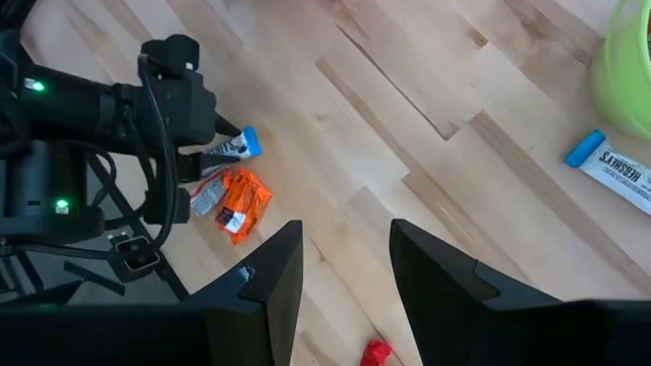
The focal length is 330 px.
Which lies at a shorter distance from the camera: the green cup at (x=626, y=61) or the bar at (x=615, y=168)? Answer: the green cup
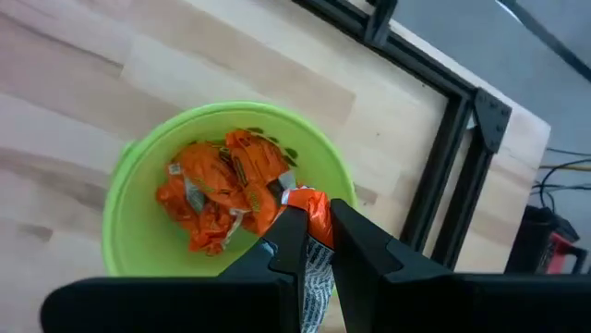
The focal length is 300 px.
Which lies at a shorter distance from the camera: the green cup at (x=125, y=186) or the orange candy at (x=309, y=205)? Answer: the orange candy
